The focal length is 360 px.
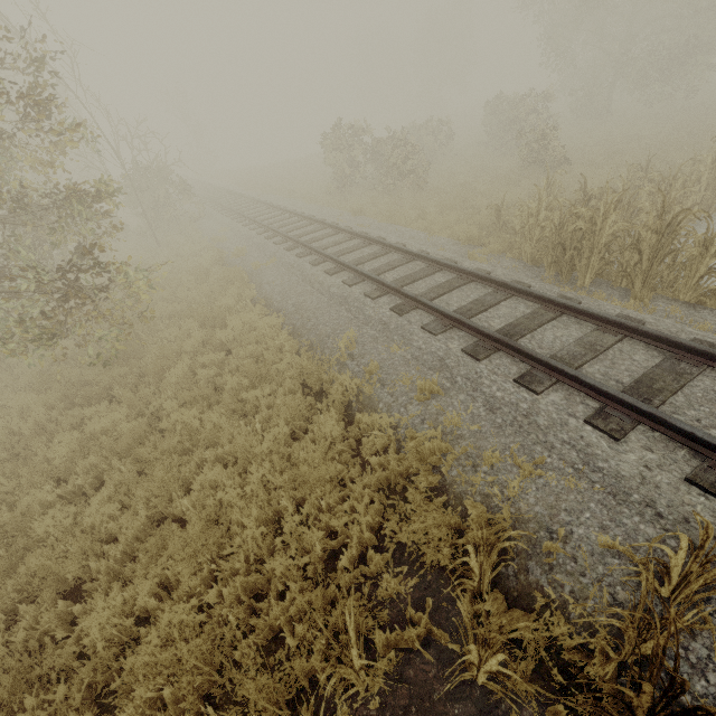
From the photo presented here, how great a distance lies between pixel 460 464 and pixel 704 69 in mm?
27504

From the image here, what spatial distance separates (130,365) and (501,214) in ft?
34.1

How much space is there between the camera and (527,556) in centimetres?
357

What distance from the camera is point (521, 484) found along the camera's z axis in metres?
4.02

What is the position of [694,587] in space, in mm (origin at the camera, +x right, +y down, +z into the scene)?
(2309, 1579, 2459)

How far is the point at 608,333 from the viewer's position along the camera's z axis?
5.55m

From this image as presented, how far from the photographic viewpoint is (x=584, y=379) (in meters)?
4.62

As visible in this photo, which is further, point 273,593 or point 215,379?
point 215,379

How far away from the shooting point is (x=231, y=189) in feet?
84.0

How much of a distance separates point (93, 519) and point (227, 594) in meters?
2.45

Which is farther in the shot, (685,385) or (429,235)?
(429,235)

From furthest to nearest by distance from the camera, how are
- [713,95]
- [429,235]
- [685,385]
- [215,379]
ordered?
[713,95], [429,235], [215,379], [685,385]

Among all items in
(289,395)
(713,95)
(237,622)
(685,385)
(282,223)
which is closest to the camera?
(237,622)

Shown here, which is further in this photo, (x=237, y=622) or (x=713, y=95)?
(x=713, y=95)

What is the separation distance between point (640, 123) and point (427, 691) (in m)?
28.0

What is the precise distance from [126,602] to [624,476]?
569cm

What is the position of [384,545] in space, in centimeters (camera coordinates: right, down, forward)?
(31, 224, 428)

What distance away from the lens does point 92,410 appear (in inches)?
268

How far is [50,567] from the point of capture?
170 inches

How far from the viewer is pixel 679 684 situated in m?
1.79

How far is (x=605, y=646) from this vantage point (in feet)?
8.88

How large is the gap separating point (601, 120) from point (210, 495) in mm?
30610
